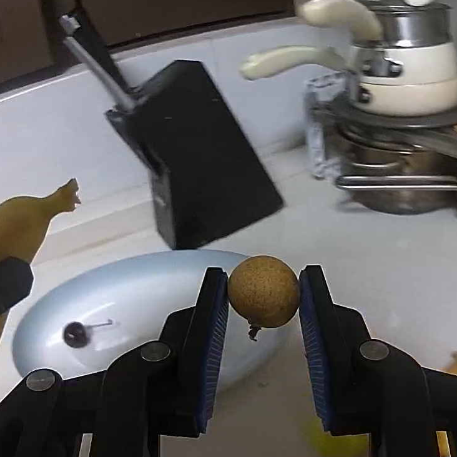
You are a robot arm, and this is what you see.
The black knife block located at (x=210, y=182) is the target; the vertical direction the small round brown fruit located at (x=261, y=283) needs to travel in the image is up.
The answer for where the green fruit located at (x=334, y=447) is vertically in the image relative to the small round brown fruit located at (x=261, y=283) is down.
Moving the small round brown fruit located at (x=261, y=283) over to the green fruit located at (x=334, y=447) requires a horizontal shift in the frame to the right.
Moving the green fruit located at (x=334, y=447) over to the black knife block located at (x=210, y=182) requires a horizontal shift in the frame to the left.
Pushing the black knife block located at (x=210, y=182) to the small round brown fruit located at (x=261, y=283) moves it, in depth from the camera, closer
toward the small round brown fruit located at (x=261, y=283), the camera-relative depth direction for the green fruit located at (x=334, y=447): closer
